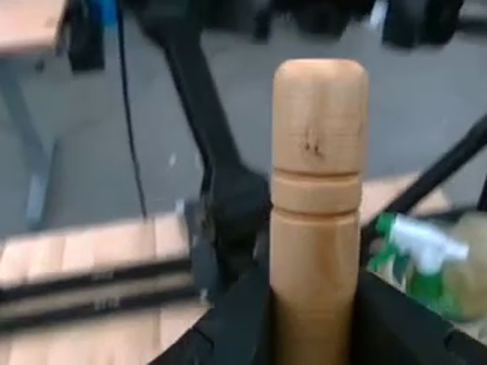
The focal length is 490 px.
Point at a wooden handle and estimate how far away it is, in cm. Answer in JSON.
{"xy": [319, 96], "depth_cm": 8.1}
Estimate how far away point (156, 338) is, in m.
0.611
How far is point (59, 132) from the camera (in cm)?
268.3
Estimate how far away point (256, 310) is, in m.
0.083
